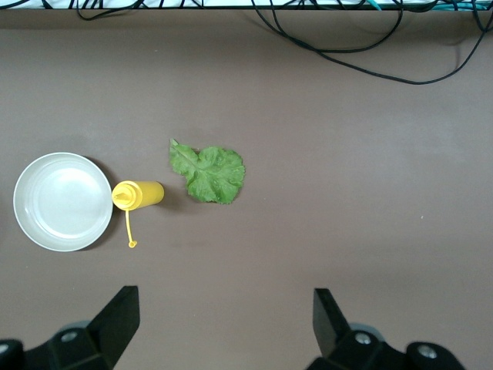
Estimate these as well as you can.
width of the leaf at column 212, row 173:
14 cm
viewer distance to the leaf at column 212, row 173:
60 cm
